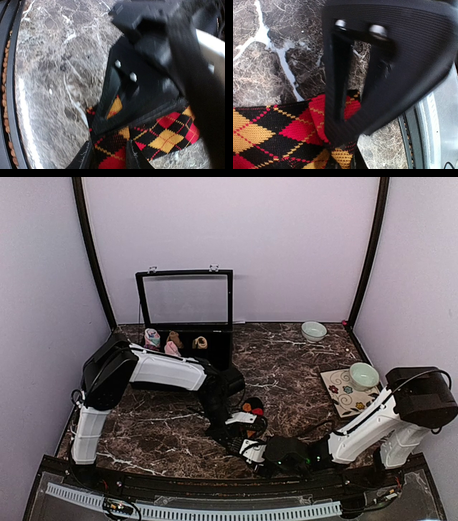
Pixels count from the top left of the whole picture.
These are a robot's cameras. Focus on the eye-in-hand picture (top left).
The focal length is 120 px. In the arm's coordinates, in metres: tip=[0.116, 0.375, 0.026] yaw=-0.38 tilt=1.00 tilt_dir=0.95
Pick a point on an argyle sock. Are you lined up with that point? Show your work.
Argyle sock: at (165, 137)
Where the gripper would land if lowered straight down: (108, 145)
Offset right in the image: about 0.080 m
Offset up in the image: about 0.005 m
Image right, in the arm's axes = (cos(yaw), sin(yaw)) = (cos(-0.38), sin(-0.38)) = (0.929, -0.371)
Image up, in the arm's axes = (-sin(yaw), cos(yaw)) = (0.371, 0.929)
Move = offset right * image right + offset up * image up = 0.080 * (0.929, -0.371) + 0.005 * (0.371, 0.929) = (0.076, -0.025) m
New position = tip + move = (0.116, 0.375) + (0.076, -0.025) = (0.192, 0.350) m
Length of the move = sqrt(0.076^2 + (-0.025)^2) = 0.080 m
Lined up (within 0.02 m)? 0.080 >= 0.02, so no
